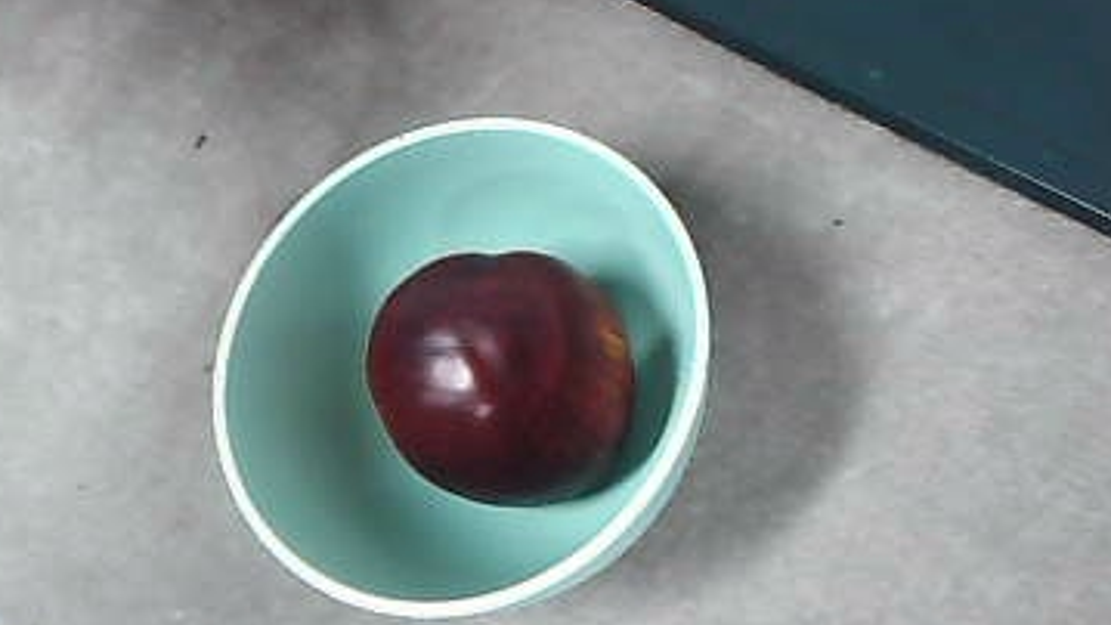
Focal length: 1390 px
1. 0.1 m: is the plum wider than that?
No.
